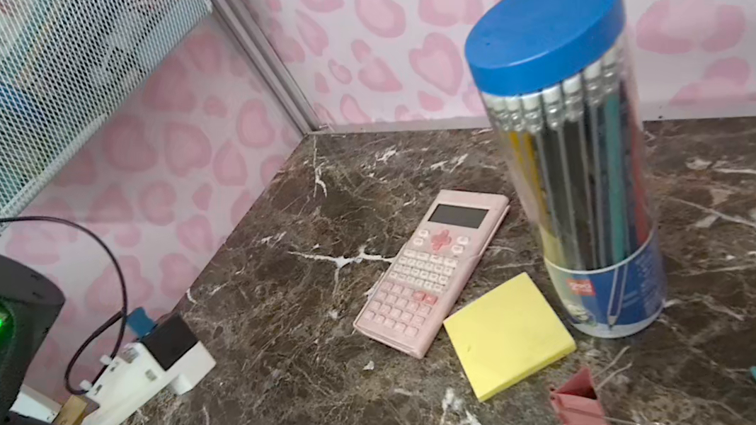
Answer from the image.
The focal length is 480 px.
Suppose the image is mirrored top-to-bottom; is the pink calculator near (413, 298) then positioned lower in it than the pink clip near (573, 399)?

yes

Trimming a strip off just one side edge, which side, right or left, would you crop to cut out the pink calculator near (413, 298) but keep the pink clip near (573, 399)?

left

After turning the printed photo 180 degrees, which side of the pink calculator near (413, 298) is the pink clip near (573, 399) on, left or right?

left

